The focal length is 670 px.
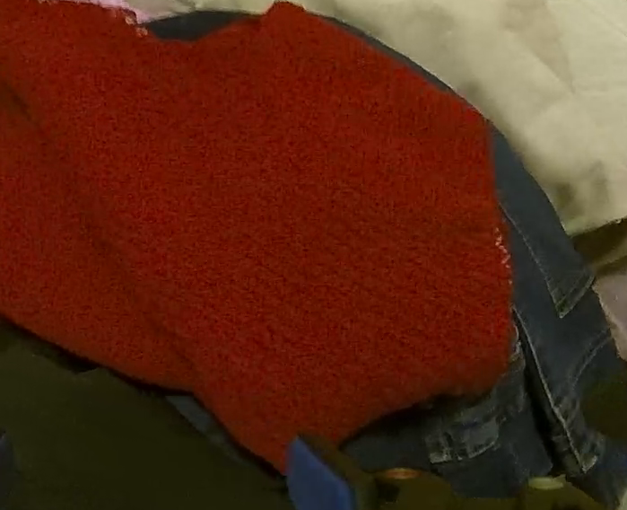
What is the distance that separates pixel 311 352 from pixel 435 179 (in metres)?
0.122

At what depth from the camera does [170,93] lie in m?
0.380

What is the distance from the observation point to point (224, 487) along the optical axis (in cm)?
29.8

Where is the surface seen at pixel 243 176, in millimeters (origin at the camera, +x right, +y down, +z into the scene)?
(-35, -39, 335)

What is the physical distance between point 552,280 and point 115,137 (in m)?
0.279

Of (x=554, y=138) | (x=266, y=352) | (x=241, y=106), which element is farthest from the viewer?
(x=554, y=138)

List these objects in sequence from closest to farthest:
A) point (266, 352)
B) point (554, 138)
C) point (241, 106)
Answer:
point (266, 352), point (241, 106), point (554, 138)

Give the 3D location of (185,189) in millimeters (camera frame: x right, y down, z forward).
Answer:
(-64, -33, 333)

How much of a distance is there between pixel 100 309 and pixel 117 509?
10.0cm

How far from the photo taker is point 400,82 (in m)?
0.404

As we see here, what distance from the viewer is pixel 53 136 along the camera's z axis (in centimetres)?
37.8

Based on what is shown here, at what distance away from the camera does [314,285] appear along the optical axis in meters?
0.297

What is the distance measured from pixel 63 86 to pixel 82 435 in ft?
0.725

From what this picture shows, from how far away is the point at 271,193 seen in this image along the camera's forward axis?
1.076 ft

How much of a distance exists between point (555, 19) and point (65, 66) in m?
0.406

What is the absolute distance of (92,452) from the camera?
0.970 ft

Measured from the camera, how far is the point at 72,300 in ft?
1.078

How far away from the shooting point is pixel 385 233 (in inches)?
12.42

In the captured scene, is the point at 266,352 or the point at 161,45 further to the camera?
the point at 161,45

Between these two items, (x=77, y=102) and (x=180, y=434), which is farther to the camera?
(x=77, y=102)

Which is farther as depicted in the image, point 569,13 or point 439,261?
point 569,13

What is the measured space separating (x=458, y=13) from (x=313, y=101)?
0.216 m

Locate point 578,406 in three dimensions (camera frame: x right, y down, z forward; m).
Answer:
(0.160, 0.085, 0.369)
